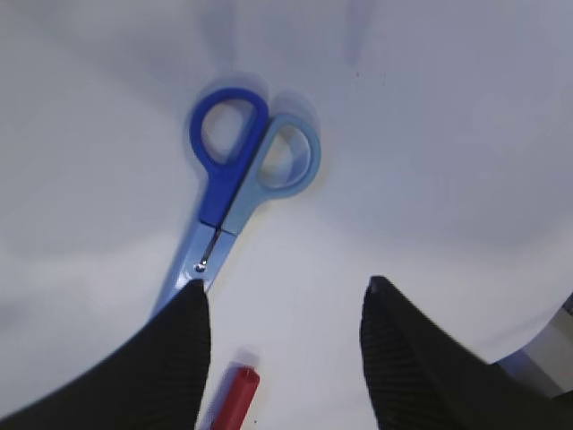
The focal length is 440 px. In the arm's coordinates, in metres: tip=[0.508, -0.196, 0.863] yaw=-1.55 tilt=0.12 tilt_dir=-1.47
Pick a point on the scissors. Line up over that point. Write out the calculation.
Scissors: at (228, 188)
Going straight down, the gripper lands at: (262, 194)
Gap right in the image ≈ -0.014 m
Gap up in the image ≈ 0.004 m
Image right, in the arm's axes = (cos(yaw), sin(yaw)) = (cos(-1.55), sin(-1.55)) = (0.021, -1.000)
Image up, in the arm's axes = (-sin(yaw), cos(yaw)) = (1.000, 0.021)
Move = gap right * image right + gap up * image up = -0.014 * (0.021, -1.000) + 0.004 * (1.000, 0.021) = (0.004, 0.014) m
Goal = tip + move = (0.508, -0.196) + (0.004, 0.014) = (0.512, -0.182) m
Distance to move = sqrt(0.004^2 + 0.014^2) = 0.015 m
Lined up before moving (within 0.02 m)? 0.015 < 0.02, so yes
